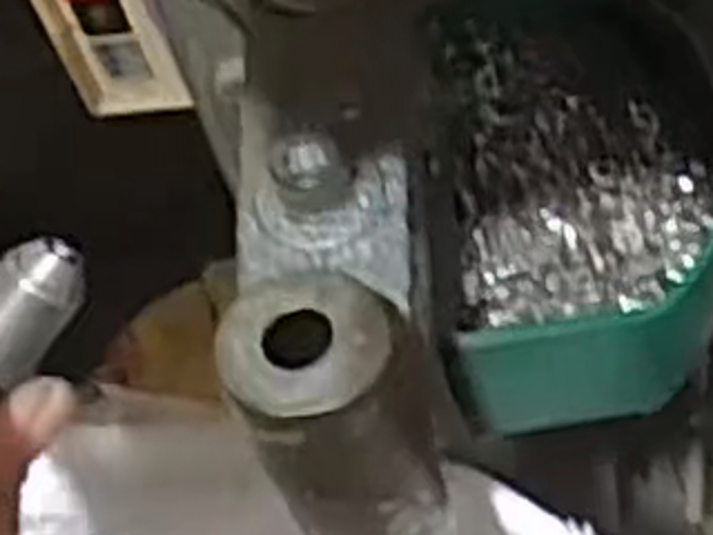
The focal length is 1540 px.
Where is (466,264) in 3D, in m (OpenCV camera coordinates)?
(0.033, -0.001, 0.463)

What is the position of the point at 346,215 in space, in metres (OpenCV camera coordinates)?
(-0.002, -0.012, 0.364)

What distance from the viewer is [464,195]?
470 millimetres

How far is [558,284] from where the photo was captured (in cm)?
45.7

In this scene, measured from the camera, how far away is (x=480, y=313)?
17.74 inches

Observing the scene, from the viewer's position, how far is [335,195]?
36.6 cm

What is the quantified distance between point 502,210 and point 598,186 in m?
0.030

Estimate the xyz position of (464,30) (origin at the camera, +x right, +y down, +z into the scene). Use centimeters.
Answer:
(3.5, -7.5, 49.1)

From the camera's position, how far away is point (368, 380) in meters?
0.325

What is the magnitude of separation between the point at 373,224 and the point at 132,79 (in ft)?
0.925

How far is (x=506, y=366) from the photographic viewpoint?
449 millimetres

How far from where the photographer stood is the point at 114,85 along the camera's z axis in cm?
62.2

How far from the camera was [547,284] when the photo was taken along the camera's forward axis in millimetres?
457

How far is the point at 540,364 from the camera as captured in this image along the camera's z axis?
446 mm

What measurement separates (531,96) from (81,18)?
0.619 feet
